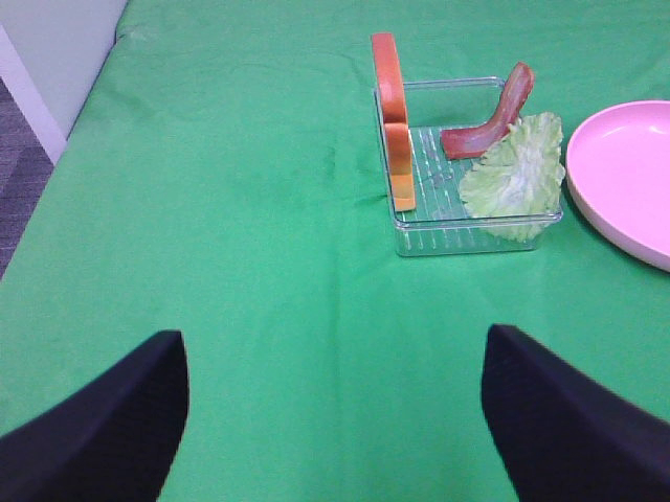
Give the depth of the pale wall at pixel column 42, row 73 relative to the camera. Close to 52 cm.
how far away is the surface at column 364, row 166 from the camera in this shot 52 cm, roughly.
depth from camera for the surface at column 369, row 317 It's roughly 41 cm from the lens.
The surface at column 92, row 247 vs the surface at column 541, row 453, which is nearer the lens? The surface at column 541, row 453 is in front.
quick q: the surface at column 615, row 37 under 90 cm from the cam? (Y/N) Y
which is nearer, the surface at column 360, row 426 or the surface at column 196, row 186 It looks like the surface at column 360, row 426 is nearer.
